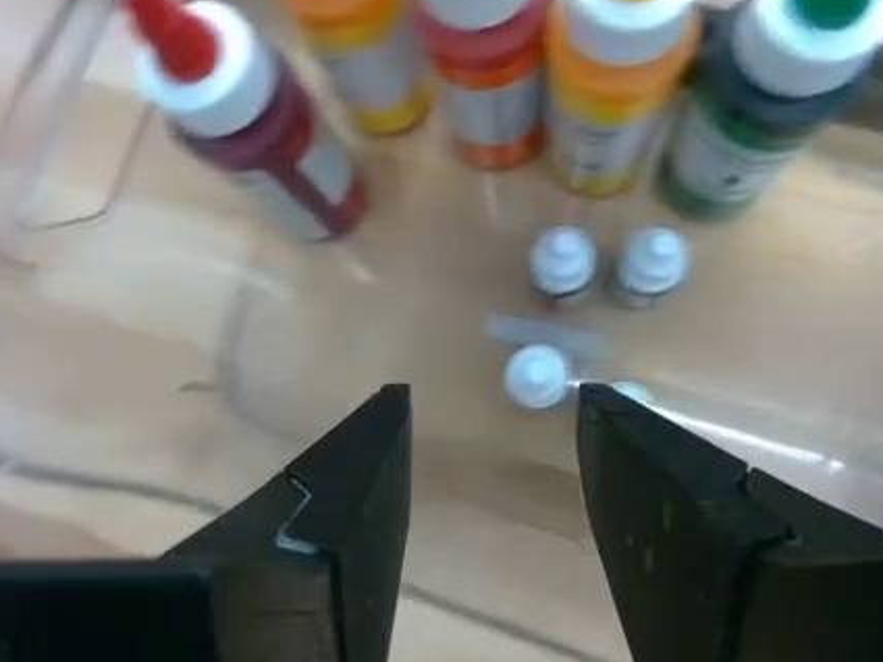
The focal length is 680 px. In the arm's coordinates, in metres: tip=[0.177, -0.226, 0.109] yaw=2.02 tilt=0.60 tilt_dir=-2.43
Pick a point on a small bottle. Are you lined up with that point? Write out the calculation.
Small bottle: at (651, 264)
Where the gripper would land if it went straight down: (534, 439)
Offset right in the image ~ 0.034 m
Offset up in the image ~ 0.046 m
Image right, in the arm's axes = (cos(yaw), sin(yaw)) = (cos(2.02), sin(2.02)) = (-0.434, 0.901)
Image up, in the arm's axes = (-sin(yaw), cos(yaw)) = (-0.901, -0.434)
Move = offset right * image right + offset up * image up = 0.034 * (-0.434, 0.901) + 0.046 * (-0.901, -0.434) = (-0.056, 0.011) m
Goal = tip + move = (0.177, -0.226) + (-0.056, 0.011) = (0.121, -0.215) m
Distance to move = sqrt((-0.056)**2 + 0.011**2) = 0.057 m
Lined up (within 0.02 m)? 0.057 >= 0.02, so no
